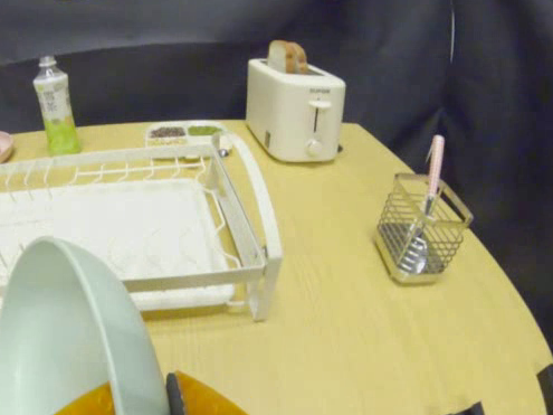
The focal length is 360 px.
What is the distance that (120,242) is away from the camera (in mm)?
392

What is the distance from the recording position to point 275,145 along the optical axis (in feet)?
2.015

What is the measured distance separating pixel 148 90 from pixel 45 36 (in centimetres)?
29.6

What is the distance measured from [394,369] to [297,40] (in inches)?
32.03

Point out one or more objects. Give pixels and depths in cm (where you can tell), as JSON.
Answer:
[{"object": "counter", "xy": [354, 351], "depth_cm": 31.1}, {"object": "plate", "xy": [70, 351]}, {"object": "basket", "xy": [420, 229], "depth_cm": 39.1}, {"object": "dish rack", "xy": [77, 234]}]

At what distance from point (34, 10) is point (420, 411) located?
1.025 meters

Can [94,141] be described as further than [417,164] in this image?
No

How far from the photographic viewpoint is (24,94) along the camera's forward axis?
670mm

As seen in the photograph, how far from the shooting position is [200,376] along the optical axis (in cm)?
25.5

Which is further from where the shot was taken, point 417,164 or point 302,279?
point 417,164

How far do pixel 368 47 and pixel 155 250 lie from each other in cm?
82.9

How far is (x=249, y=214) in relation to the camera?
48.0 centimetres

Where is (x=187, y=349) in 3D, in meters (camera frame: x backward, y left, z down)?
(-0.279, 0.070, 0.139)

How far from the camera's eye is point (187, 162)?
57.7 cm

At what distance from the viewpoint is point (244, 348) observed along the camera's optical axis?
0.294 metres

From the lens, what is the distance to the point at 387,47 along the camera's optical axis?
0.870 m

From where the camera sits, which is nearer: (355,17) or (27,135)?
(27,135)

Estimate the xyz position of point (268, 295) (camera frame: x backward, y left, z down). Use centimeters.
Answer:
(-31.4, 0.4, 8.9)
